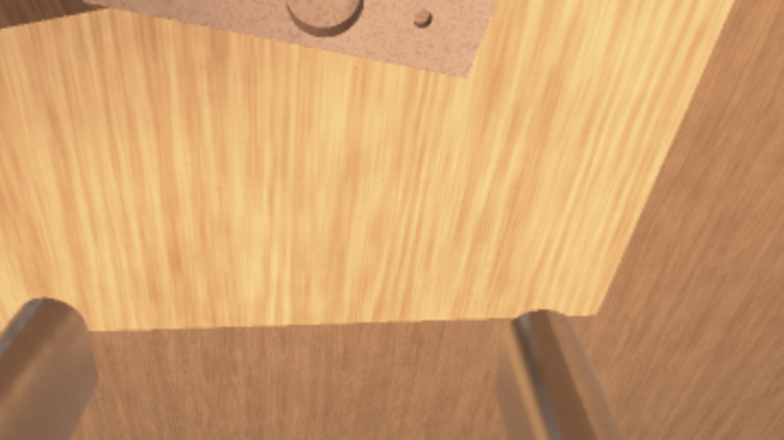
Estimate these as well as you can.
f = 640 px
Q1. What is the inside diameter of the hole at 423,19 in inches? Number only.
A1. 0.4

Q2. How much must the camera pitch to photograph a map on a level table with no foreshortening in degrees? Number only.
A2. 41

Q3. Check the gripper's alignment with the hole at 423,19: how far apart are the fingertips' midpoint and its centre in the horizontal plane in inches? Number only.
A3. 3.0

